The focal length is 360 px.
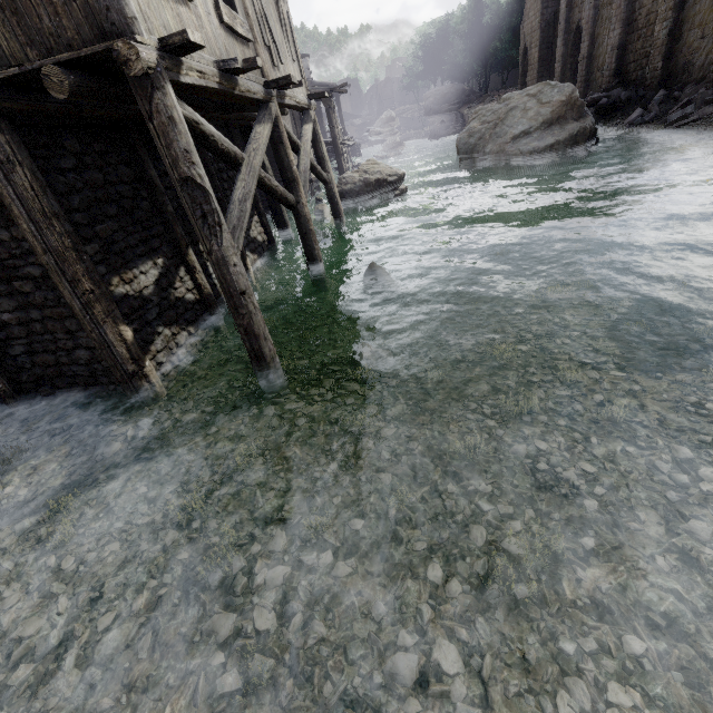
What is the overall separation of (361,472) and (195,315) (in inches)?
214

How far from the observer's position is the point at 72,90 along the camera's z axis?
163 inches

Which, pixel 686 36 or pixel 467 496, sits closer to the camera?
pixel 467 496

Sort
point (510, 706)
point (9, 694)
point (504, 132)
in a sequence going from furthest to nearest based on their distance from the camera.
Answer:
point (504, 132)
point (9, 694)
point (510, 706)

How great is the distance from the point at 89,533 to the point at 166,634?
5.97 feet

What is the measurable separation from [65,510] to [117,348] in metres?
2.48

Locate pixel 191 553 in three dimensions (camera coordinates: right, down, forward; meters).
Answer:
(-1.79, 2.13, 3.86)

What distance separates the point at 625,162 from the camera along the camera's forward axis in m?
14.7

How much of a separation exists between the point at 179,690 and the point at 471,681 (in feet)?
7.58

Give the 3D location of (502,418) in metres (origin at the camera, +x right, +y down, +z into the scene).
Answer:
(1.97, 0.83, 4.79)

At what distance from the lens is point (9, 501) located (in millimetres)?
4797

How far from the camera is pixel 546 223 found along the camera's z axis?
11.2 metres

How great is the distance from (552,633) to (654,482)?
1.99m

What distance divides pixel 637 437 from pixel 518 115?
20.2 metres

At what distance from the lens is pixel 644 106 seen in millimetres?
18906

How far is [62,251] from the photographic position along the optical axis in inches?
199

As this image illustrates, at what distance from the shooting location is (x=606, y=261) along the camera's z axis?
26.8ft

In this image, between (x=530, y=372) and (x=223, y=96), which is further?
(x=223, y=96)

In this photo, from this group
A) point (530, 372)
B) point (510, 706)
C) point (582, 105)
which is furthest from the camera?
point (582, 105)

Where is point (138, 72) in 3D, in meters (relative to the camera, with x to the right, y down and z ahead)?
(-2.40, -3.12, 3.92)

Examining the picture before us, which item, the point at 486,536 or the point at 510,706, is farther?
the point at 486,536

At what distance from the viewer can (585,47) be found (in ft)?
82.8

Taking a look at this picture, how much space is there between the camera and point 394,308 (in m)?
8.20
